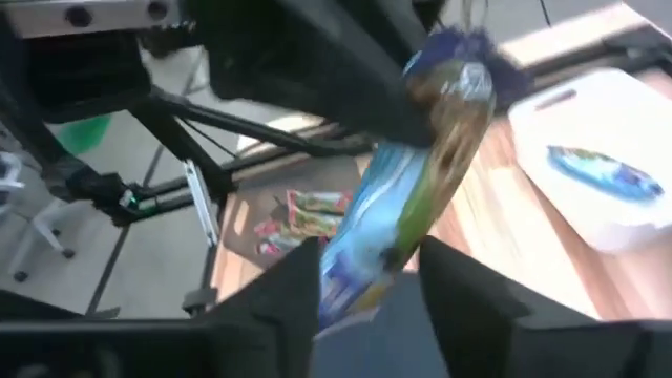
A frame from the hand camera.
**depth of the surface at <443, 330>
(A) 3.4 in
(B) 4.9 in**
(A) 3.4 in

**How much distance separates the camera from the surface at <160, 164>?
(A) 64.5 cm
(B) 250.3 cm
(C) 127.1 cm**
(B) 250.3 cm

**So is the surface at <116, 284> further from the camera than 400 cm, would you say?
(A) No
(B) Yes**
(A) No

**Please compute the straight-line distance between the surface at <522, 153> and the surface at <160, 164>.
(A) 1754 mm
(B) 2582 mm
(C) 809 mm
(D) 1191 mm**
(B) 2582 mm

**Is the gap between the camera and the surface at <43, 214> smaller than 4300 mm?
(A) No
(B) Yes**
(B) Yes

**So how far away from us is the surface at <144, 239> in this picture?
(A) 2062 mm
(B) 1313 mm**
(A) 2062 mm

